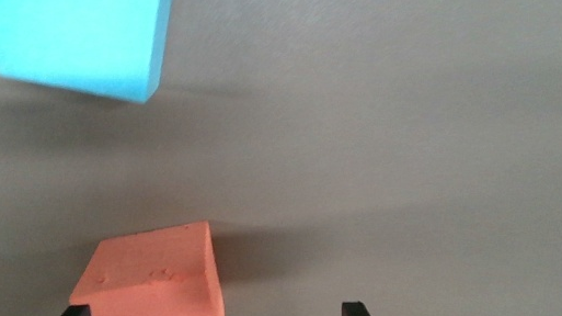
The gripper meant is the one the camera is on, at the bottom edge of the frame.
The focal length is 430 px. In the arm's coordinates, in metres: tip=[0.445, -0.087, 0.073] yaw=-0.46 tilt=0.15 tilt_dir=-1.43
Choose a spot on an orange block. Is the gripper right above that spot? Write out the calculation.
Orange block: at (149, 285)
Going straight down, the gripper lands at: (215, 263)
Error right in the image ≈ -0.029 m
Error up in the image ≈ -0.002 m
Image right, in the arm's axes = (cos(yaw), sin(yaw)) = (cos(-0.46), sin(-0.46)) = (0.896, -0.444)
Image up, in the arm's axes = (-sin(yaw), cos(yaw)) = (0.444, 0.896)
Move = error right × image right + error up × image up = -0.029 × (0.896, -0.444) + (-0.002) × (0.444, 0.896) = (-0.027, 0.011) m
Target = tip + move = (0.445, -0.087) + (-0.027, 0.011) = (0.418, -0.076) m
Distance to move = √((-0.027)² + 0.011²) = 0.029 m
Lined up (within 0.02 m)? 0.029 ≥ 0.02, so no
